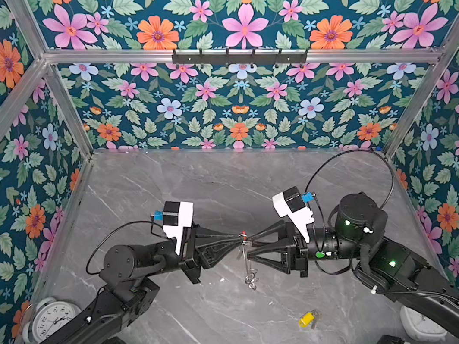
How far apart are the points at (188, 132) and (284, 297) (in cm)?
67.3
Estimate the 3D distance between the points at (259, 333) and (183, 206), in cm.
50.0
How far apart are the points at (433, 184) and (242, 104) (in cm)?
68.3
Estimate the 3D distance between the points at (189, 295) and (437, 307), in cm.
60.4
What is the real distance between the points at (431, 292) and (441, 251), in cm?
65.3
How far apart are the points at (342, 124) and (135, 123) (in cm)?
76.8
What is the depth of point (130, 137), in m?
1.22
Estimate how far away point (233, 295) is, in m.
0.89
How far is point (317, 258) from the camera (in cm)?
54.7
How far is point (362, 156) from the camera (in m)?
1.23
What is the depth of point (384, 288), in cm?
48.7
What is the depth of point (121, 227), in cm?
46.2
